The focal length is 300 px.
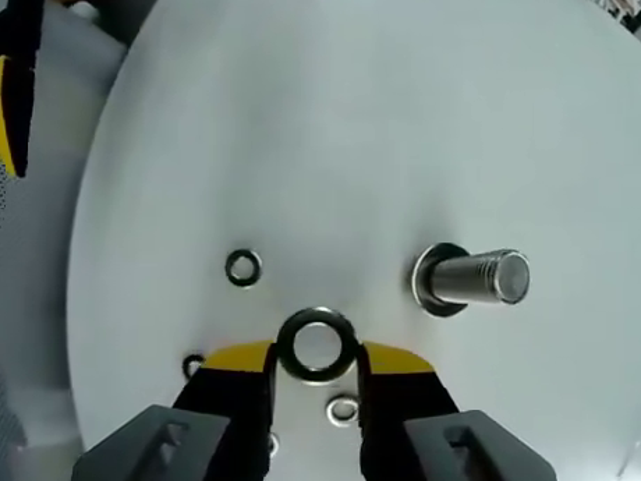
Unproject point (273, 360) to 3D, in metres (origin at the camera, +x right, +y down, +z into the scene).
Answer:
(-0.016, 0.044, 0.101)

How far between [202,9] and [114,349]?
0.254m

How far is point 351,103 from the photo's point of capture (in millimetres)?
156

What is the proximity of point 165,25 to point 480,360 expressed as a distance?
0.322 metres

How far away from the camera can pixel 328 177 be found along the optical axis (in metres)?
0.150

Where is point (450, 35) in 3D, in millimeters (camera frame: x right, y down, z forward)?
(101, -150, 167)

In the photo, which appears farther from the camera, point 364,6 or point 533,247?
point 364,6

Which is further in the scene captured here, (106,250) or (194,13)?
(194,13)

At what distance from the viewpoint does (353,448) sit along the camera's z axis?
0.133 meters

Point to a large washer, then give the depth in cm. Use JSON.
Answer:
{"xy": [286, 347], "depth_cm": 12.8}

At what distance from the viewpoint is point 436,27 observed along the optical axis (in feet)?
0.548

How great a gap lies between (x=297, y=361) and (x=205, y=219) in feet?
0.280

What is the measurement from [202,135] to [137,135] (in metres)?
0.049

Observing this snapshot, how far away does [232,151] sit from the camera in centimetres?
15.2

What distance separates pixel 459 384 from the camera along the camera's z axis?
0.138 meters

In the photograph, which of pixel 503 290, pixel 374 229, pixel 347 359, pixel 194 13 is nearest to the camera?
pixel 503 290

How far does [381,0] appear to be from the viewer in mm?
170

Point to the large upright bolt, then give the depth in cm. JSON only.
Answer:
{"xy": [471, 276], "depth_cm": 9.4}

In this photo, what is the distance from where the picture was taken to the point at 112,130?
0.154 metres

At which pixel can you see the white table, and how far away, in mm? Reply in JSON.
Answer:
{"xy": [407, 85], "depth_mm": 159}
